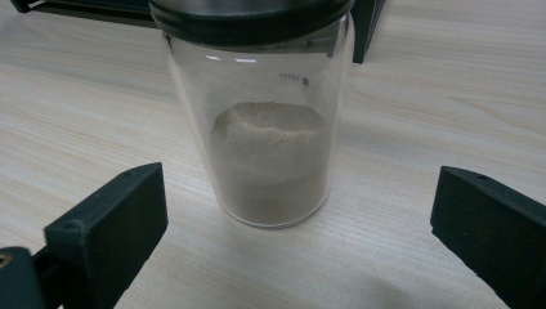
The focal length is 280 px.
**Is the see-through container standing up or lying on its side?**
It is standing upright.

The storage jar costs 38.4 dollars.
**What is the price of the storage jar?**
The storage jar costs 38.4 dollars.

**Does the spot at (x=462, y=36) appear closer to the camera than the dark screw lid @ (x=249, y=16) in this picture? (yes/no)**
No

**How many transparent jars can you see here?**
Just one

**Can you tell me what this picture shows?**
A clear container with a dark lid, partly filled with a grayish-brown powder, sits on a light wood-grain surface between two black gripper fingers.

